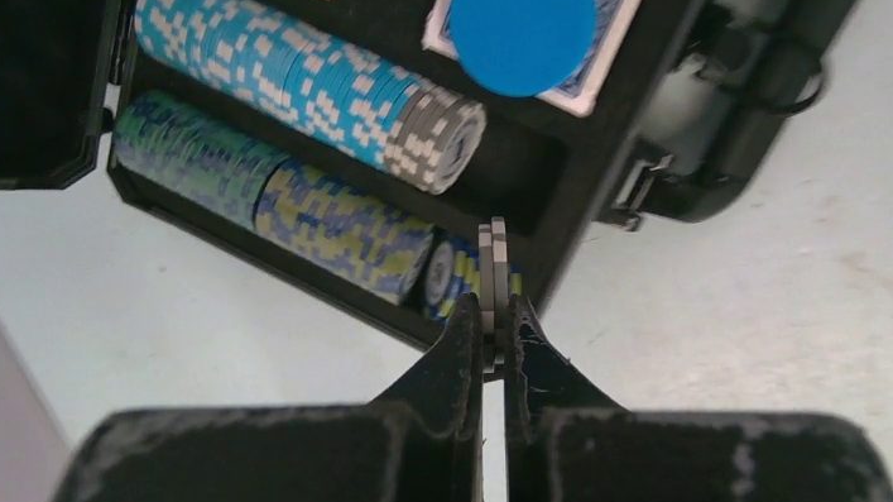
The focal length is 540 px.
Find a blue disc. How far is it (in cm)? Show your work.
Position in the image: (524, 4)
Endpoints: (450, 17), (595, 17)
Size in the image = 595 - 450 = 145 px
Actual size ≈ 4.9 cm
Depth = focal length · actual size / size in the image = 540 · 4.9 / 145 = 18.2 cm
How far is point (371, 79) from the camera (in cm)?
19.9
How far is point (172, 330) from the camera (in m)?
0.33
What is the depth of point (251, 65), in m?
0.20
